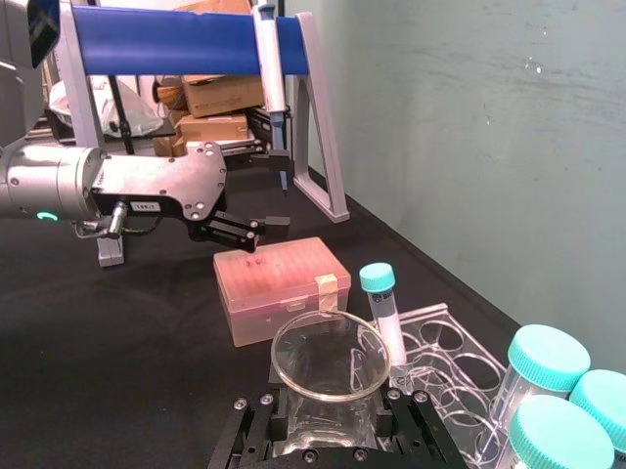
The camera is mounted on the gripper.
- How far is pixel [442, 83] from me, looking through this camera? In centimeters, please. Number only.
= 89.8
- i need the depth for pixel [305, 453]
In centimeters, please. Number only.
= 9.7
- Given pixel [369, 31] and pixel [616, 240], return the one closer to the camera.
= pixel [616, 240]
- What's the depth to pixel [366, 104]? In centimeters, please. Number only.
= 120.3
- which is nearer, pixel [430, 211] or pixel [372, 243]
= pixel [372, 243]
